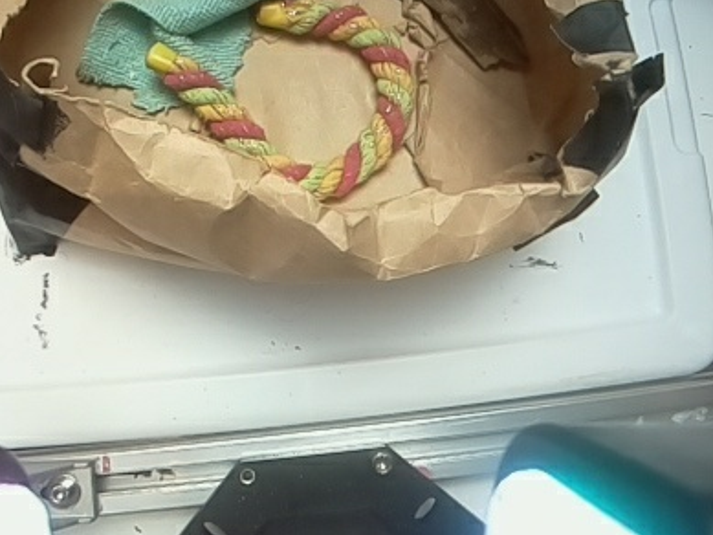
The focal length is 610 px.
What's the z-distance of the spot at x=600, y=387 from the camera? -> about 307 millimeters
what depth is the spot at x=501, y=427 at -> about 297 millimeters
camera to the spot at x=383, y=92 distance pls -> about 295 millimeters
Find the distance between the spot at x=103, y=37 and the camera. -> about 261 millimeters
